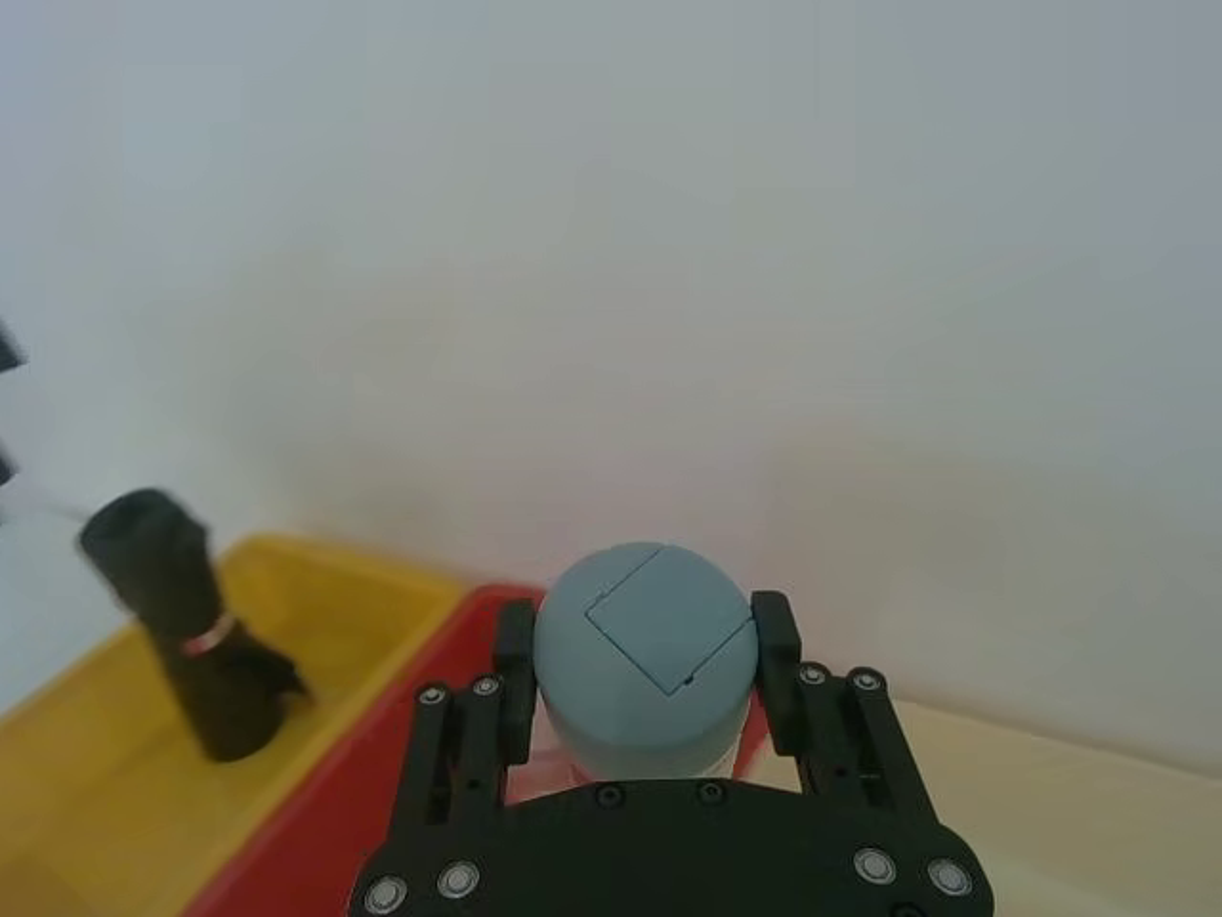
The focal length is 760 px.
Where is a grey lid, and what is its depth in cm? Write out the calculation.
Location: (644, 652)
Edge pixels: (535, 661), (757, 661)
Apparent span = 757 - 535 = 222 px
True span ≈ 4.6 cm
Distance = focal length · true span / apparent span = 760 · 4.6 / 222 = 15.7 cm
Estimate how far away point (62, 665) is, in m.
0.51
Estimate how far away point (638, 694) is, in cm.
15.1
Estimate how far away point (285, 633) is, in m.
0.50
